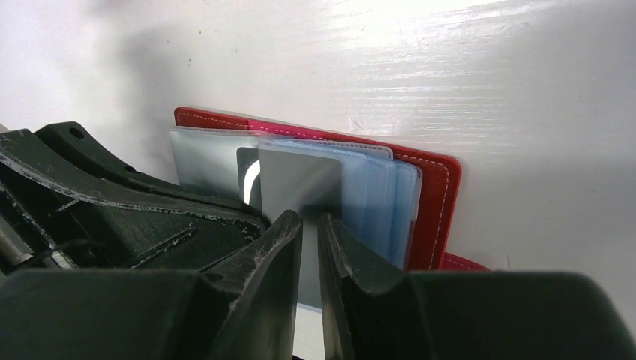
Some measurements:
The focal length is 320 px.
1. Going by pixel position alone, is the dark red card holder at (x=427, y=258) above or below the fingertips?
The dark red card holder at (x=427, y=258) appears below the fingertips in the image.
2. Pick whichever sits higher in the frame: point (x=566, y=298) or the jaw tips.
In the frame, the jaw tips appear higher than point (x=566, y=298).
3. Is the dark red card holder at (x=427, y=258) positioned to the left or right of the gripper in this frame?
Compared with the jaws, the dark red card holder at (x=427, y=258) is off to the right.
